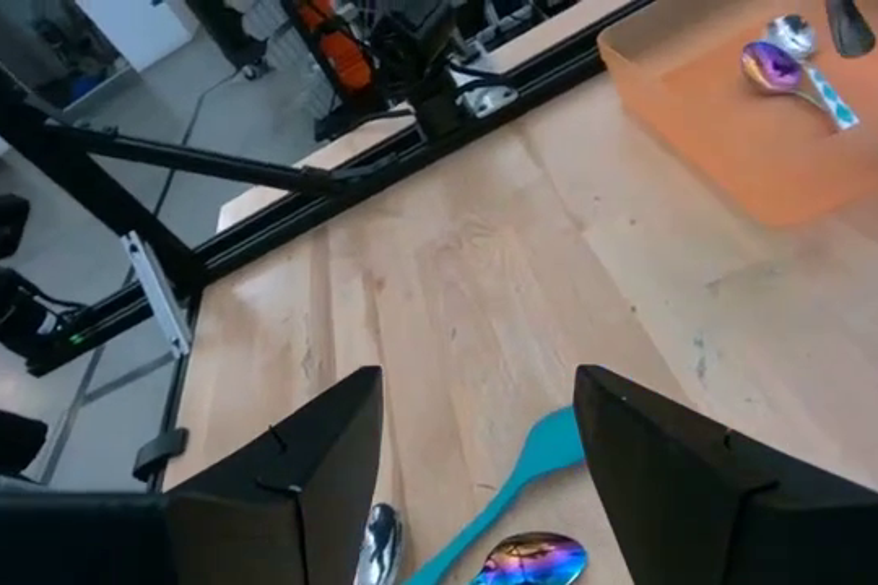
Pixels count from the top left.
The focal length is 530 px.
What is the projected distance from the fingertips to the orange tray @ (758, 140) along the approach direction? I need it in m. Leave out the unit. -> 0.321
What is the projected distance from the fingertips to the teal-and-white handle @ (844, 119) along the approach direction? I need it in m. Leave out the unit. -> 0.299
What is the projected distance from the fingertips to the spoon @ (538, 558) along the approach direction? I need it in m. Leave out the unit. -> 0.114
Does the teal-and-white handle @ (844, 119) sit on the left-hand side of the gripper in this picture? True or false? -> False
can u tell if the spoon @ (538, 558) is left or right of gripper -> right
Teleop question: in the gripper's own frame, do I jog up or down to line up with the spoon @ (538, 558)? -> down
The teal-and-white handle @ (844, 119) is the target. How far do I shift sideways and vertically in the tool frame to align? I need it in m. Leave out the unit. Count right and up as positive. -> 0.289, 0.044
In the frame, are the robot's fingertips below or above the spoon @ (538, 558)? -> Above
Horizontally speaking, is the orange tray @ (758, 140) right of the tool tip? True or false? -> True
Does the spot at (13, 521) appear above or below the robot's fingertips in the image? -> Below
